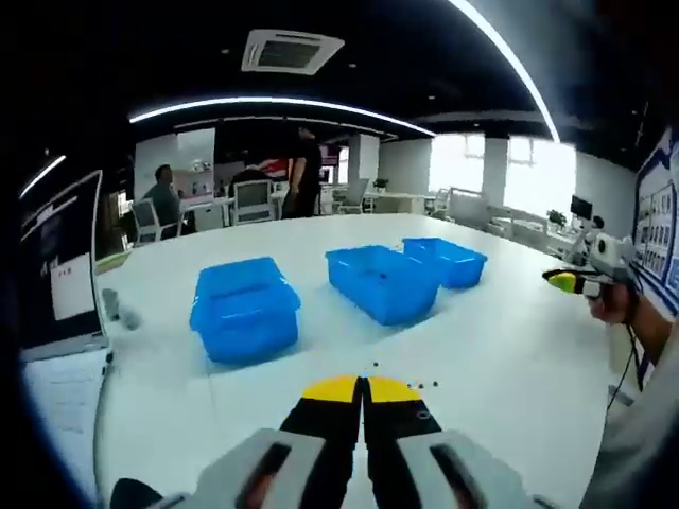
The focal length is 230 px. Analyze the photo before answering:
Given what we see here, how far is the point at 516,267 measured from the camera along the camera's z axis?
0.534m

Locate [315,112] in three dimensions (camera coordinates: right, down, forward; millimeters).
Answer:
(-853, -3470, 3801)

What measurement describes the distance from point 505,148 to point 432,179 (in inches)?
80.00

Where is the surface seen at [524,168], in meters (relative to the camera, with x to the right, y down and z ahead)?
(3.463, -2.200, 3.208)

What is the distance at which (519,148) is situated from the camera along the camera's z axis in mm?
3147

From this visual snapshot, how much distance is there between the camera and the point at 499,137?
336.9 cm

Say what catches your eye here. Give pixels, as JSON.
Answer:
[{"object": "windows", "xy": [530, 175]}]

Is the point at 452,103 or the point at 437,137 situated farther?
the point at 437,137

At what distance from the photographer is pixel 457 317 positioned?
30.5 centimetres

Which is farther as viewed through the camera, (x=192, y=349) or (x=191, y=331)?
(x=191, y=331)

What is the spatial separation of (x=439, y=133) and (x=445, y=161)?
0.738 metres

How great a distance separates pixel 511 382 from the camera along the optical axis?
181 mm

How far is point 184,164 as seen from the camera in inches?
97.59

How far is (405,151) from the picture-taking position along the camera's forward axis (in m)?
5.200

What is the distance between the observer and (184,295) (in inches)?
12.49

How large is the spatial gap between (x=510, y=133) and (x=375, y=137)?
3.694 meters

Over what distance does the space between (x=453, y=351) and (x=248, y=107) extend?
4761mm

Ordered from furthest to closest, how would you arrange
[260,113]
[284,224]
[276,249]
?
1. [260,113]
2. [284,224]
3. [276,249]
